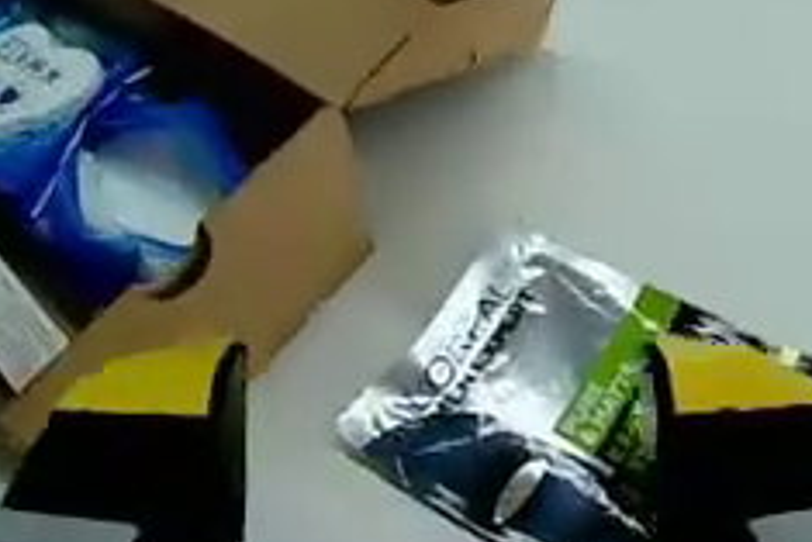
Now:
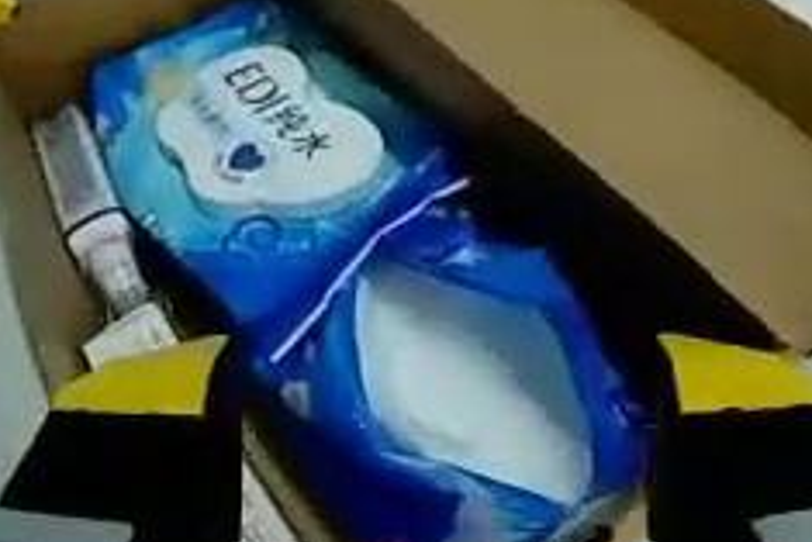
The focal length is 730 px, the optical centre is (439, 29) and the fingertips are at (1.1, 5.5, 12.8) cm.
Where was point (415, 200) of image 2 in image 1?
[113, 88]
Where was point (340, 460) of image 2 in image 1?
[67, 259]
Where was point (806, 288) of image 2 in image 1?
[366, 74]
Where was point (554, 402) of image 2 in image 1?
[201, 185]
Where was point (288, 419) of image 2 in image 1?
[37, 244]
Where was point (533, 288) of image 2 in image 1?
[191, 120]
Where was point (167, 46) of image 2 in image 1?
out of view
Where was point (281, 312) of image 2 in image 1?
[34, 183]
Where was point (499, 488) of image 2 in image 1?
[167, 246]
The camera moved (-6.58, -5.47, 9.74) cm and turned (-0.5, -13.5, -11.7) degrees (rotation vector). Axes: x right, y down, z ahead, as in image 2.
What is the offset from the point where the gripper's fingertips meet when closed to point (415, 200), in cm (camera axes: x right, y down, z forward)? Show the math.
In image 1: (113, 88)
Lens distortion: large, but it has little effect on this depth
With the camera's turn undone = (113, 88) rotated by (0.5, 13.5, 11.7) degrees = (298, 32)
Disparity in y = 32 - 200 = -168 px
Pixels from centre = 32 - 29 = 3 px
Depth = (focal length * move down - pixels from centre * move ahead) / disparity = (730 * (-5.47) - 3 * 9.74) / (-168) = (-3993.1 - 29.22) / (-168) = -4022.32 / (-168) = 23.9 cm
Right of the camera = (x - centre x) * depth / focal length = (415 - 439) * 23.9 / 730 = -0.8 cm
Down from the camera = (y - centre y) * depth / focal length = (200 - 29) * 23.9 / 730 = 5.6 cm
Offset = (right, down, depth) - fingertips = (-0.8, 5.6, 23.9) - (1.1, 5.5, 12.8) = (-1.9, 0.1, 11.1) cm
If I closed now, would that point be between the fingertips? no
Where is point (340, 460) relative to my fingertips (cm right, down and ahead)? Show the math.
In image 1: (67, 259)
Lens distortion: too large to triangulate
Depth ~ 16.6 cm
Right of the camera ~ -2.6 cm
Down from the camera ~ 11.4 cm
Offset = (right, down, depth) - fingertips = (-2.6, 11.4, 16.6) - (1.1, 5.5, 12.8) = (-3.7, 5.9, 3.8) cm
If I closed now, would that point be between the fingertips? no
